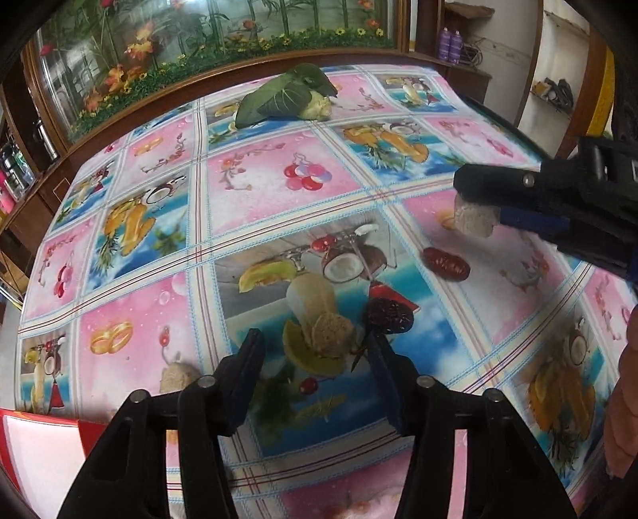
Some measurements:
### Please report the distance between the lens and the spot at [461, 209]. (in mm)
101 mm

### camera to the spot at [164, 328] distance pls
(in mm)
135 mm

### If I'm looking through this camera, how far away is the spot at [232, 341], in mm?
131 mm

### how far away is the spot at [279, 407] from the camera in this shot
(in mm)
111 mm

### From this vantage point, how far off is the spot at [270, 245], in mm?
164 mm

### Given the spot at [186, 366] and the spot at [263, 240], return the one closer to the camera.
The spot at [186, 366]

